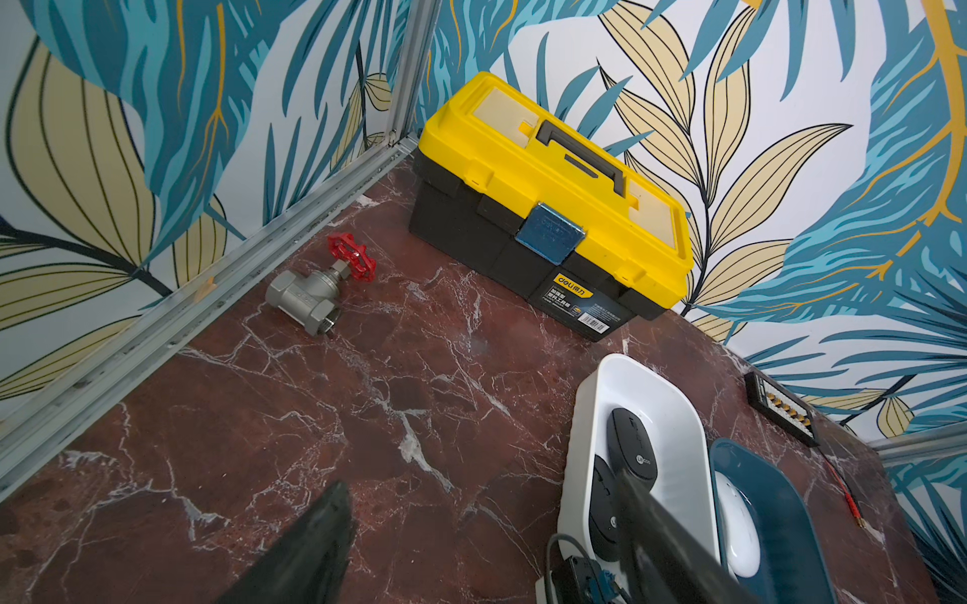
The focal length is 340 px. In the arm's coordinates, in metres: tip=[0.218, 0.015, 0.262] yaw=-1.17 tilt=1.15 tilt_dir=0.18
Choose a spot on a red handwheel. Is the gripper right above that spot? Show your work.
Red handwheel: pixel (347, 250)
Spot straight below the gripper: (344, 541)
Error right in the image ≈ -0.059 m
Error up in the image ≈ 0.253 m
Image right, in the arm's axes = (cos(yaw), sin(yaw)) = (cos(-1.17), sin(-1.17)) = (0.390, -0.921)
Image up, in the arm's axes = (-sin(yaw), cos(yaw)) = (0.921, 0.390)
Move = error right · image right + error up · image up = -0.059 · (0.390, -0.921) + 0.253 · (0.921, 0.390) = (0.210, 0.153) m
Target = tip + move = (0.218, 0.015) + (0.210, 0.153) = (0.428, 0.168) m
Length of the move = √(0.210² + 0.153²) = 0.260 m
Lined up (within 0.02 m)? 0.260 ≥ 0.02, so no
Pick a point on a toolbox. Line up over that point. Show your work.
Toolbox: pixel (529, 206)
Spot straight below the gripper: (344, 541)
Error right in the image ≈ 0.112 m
Error up in the image ≈ 0.289 m
Image right, in the arm's axes = (cos(yaw), sin(yaw)) = (cos(-1.17), sin(-1.17)) = (0.390, -0.921)
Image up, in the arm's axes = (-sin(yaw), cos(yaw)) = (0.921, 0.390)
Move = error right · image right + error up · image up = 0.112 · (0.390, -0.921) + 0.289 · (0.921, 0.390) = (0.310, 0.010) m
Target = tip + move = (0.218, 0.015) + (0.310, 0.010) = (0.528, 0.025) m
Length of the move = √(0.310² + 0.010²) = 0.310 m
Lined up before the move (within 0.02 m)? 0.310 ≥ 0.02, so no
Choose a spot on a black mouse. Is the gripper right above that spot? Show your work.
Black mouse: pixel (629, 445)
Spot straight below the gripper: (344, 541)
Error right in the image ≈ 0.315 m
Error up in the image ≈ 0.097 m
Image right, in the arm's axes = (cos(yaw), sin(yaw)) = (cos(-1.17), sin(-1.17)) = (0.390, -0.921)
Image up, in the arm's axes = (-sin(yaw), cos(yaw)) = (0.921, 0.390)
Move = error right · image right + error up · image up = 0.315 · (0.390, -0.921) + 0.097 · (0.921, 0.390) = (0.212, -0.252) m
Target = tip + move = (0.218, 0.015) + (0.212, -0.252) = (0.430, -0.237) m
Length of the move = √(0.212² + (-0.252)²) = 0.329 m
Lined up (within 0.02 m)? 0.329 ≥ 0.02, so no
